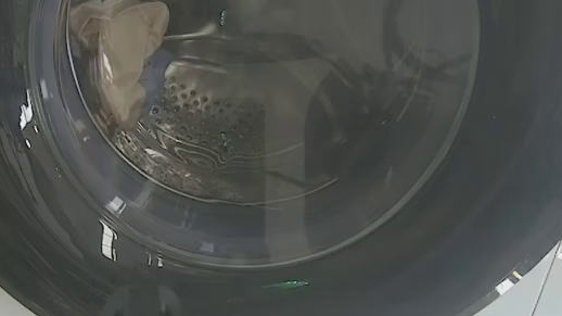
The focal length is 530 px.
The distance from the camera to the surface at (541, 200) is 351 millimeters.
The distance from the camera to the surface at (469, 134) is 361 millimeters.
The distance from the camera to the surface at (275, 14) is 363 millimeters.
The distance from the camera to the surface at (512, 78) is 340 millimeters.
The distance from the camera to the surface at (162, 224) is 408 millimeters.
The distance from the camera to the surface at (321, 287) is 397 millimeters.
